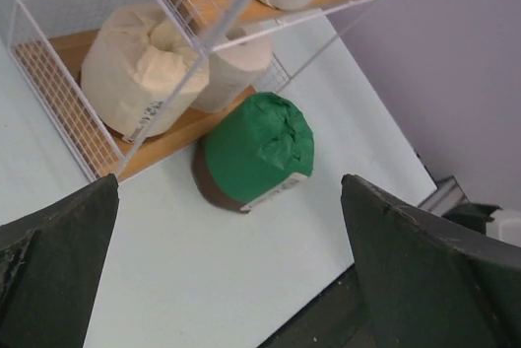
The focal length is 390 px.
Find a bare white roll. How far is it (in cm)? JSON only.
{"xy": [140, 56], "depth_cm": 34.8}
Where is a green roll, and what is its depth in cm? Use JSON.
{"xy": [258, 154], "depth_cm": 39.7}
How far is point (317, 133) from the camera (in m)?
0.66
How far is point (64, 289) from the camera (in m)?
0.10
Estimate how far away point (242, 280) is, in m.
0.45
